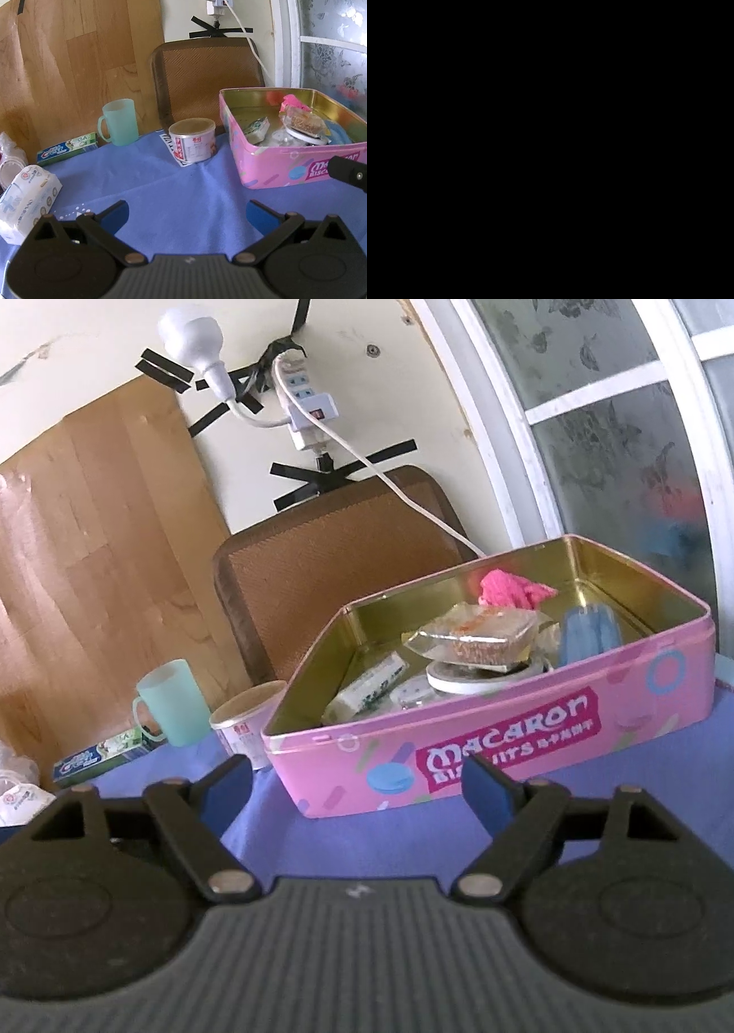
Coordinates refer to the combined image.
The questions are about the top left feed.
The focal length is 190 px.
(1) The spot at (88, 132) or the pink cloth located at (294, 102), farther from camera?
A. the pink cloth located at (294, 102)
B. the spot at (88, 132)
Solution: B. the spot at (88, 132)
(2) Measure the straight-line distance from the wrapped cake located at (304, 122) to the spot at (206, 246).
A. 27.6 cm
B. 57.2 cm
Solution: A. 27.6 cm
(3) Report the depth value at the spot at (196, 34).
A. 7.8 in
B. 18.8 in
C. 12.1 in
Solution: B. 18.8 in
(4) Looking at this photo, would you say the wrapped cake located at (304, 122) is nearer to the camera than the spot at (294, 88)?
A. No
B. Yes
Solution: B. Yes
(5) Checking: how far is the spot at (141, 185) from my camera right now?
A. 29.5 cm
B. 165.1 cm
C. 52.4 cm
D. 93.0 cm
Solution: A. 29.5 cm
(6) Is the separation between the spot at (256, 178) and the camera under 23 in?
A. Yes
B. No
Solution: A. Yes
